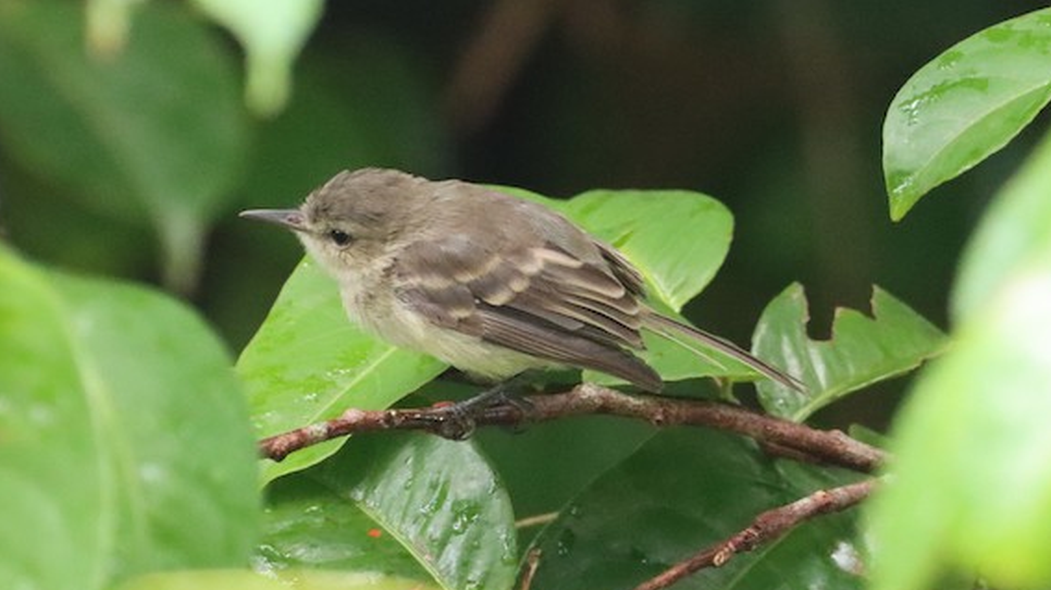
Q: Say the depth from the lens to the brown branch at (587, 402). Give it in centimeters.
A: 75
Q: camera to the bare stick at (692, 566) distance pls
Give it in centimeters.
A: 71
